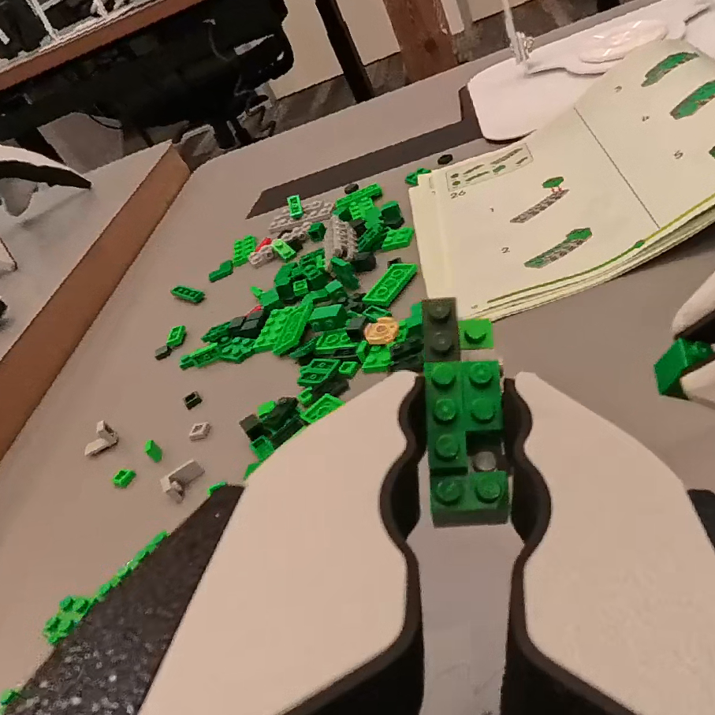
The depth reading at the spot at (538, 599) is 0.071m.
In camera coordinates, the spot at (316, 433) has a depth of 0.108m.
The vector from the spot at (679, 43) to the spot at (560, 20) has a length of 3.149m.
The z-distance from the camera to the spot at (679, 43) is 0.366m.
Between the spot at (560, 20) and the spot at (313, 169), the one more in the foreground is the spot at (313, 169).
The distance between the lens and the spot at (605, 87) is 0.377m.
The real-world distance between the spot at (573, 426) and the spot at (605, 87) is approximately 0.342m.
